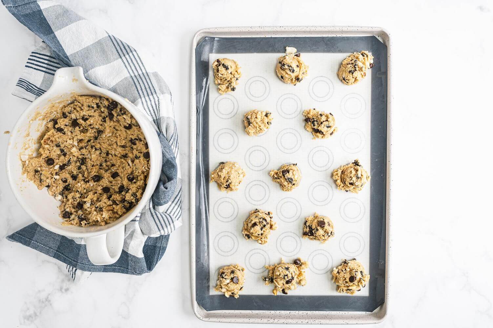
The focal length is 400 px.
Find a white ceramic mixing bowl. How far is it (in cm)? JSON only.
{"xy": [48, 204], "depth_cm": 52.6}
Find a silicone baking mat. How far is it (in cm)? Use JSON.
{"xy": [311, 165], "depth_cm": 63.9}
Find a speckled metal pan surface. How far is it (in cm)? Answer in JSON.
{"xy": [375, 196], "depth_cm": 63.9}
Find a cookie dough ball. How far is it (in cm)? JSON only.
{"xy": [286, 276], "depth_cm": 61.9}
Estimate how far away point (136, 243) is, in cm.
60.8
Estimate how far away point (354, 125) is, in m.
0.635
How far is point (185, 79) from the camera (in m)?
0.646
